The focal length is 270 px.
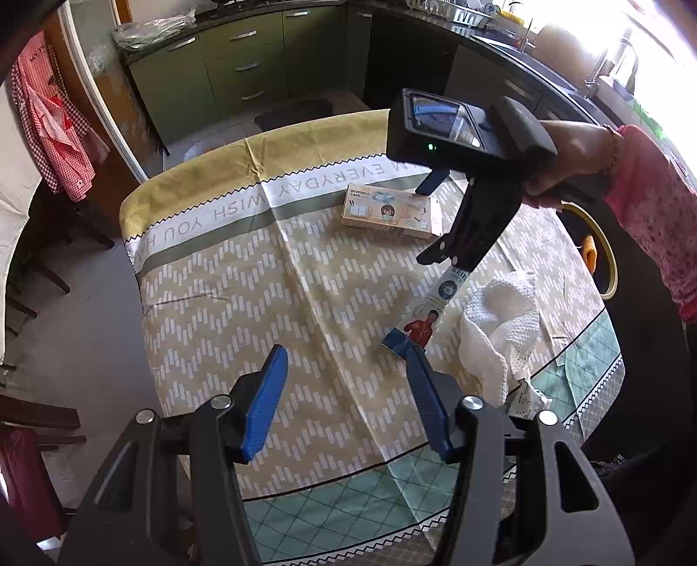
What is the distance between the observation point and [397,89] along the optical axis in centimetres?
110.3

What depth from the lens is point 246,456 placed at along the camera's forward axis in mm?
66

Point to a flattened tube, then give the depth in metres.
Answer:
[425,311], 0.238 metres

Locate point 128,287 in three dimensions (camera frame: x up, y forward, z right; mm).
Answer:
(-7, 967, -1032)

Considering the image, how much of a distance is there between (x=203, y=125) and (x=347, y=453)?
71.94 inches

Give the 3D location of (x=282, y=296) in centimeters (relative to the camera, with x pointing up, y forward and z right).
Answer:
(-1.1, 26.0, -6.3)

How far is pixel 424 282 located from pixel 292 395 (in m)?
0.172

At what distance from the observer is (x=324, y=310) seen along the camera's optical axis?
0.256 m

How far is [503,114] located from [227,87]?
1.651 metres

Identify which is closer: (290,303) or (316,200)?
(290,303)

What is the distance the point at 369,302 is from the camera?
262 mm

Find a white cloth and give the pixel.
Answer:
[501, 322]

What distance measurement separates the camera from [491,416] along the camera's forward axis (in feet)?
0.231

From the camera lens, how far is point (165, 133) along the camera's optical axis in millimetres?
1177

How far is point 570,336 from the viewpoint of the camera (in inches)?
10.02

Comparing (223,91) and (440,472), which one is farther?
(223,91)

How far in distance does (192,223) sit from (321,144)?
0.665 ft

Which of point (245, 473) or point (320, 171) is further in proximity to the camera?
point (320, 171)

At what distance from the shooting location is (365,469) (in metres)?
0.200
